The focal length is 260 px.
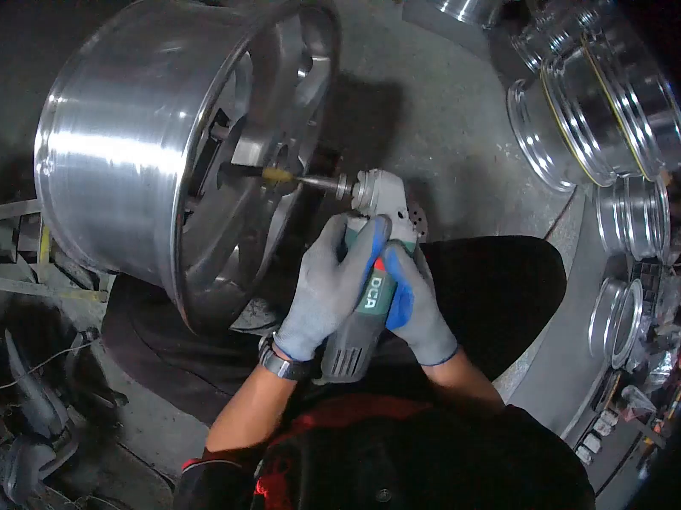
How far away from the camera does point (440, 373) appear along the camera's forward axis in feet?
0.983

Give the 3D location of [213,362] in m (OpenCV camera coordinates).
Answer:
(-0.167, 0.145, 0.296)

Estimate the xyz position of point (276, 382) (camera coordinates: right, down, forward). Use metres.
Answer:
(-0.069, 0.143, 0.261)

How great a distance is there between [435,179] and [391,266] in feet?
1.935

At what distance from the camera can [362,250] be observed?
243 mm

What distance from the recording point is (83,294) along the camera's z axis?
24.53 inches

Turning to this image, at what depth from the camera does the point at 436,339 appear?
0.290 meters

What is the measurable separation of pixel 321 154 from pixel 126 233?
509 millimetres

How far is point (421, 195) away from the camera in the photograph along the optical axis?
726 millimetres

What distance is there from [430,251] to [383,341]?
201 mm

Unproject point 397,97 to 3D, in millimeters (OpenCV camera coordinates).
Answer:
(194, -497, 708)

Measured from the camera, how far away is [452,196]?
737mm

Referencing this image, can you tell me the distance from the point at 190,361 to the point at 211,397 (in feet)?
0.214

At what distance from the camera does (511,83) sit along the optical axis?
710mm

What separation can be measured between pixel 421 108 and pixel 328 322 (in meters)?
0.761

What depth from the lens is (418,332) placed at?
0.291 meters

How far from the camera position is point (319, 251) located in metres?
0.277

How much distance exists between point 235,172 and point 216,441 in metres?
0.343

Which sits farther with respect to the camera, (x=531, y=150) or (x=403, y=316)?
(x=531, y=150)
